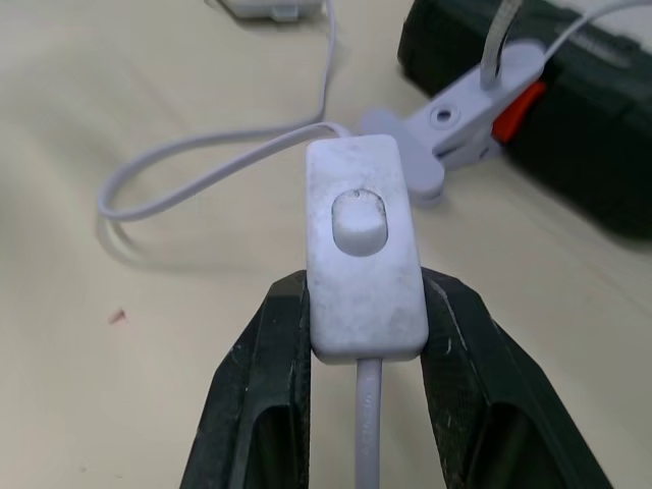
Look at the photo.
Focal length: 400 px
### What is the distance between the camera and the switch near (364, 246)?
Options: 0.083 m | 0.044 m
0.083 m

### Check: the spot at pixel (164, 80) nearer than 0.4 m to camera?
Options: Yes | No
Yes

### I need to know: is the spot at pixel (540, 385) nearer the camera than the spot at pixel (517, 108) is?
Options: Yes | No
Yes

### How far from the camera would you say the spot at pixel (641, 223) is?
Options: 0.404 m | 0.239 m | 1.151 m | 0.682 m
0.239 m

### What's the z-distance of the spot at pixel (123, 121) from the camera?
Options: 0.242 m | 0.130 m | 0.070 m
0.242 m

